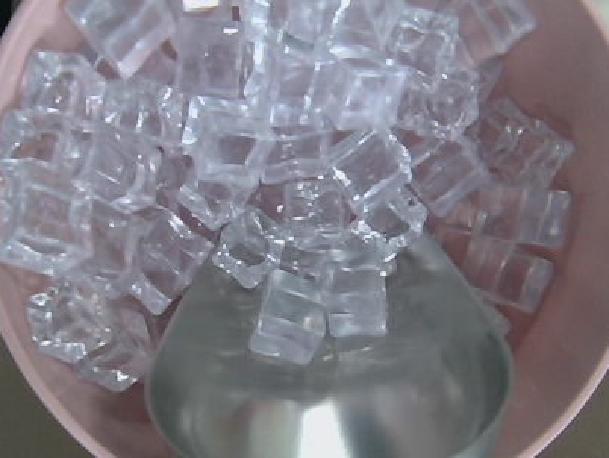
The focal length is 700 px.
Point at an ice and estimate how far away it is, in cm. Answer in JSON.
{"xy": [288, 332], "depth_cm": 19.4}
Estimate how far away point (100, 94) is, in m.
0.207
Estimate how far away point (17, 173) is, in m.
0.203
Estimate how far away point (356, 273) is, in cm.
20.8
